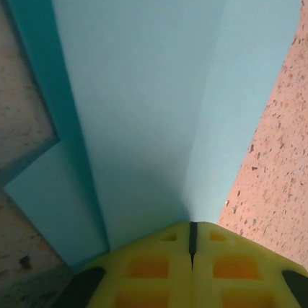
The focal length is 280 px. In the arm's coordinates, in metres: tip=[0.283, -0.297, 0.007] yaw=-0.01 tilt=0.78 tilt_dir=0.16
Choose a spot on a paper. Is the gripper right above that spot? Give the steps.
Paper: at (153, 92)
Where the gripper would land: (188, 234)
Offset right in the image: about -0.012 m
Offset up in the image: about 0.050 m
Image right, in the arm's axes = (cos(yaw), sin(yaw)) = (cos(-0.01), sin(-0.01)) = (1.000, -0.010)
Image up, in the arm's axes = (-sin(yaw), cos(yaw)) = (0.010, 1.000)
Move = offset right * image right + offset up * image up = -0.012 * (1.000, -0.010) + 0.050 * (0.010, 1.000) = (-0.011, 0.050) m
New position = tip + move = (0.283, -0.297) + (-0.011, 0.050) = (0.272, -0.247) m
Distance to move = sqrt((-0.011)^2 + 0.050^2) = 0.051 m
Lined up (within 0.02 m)? 0.051 >= 0.02, so no
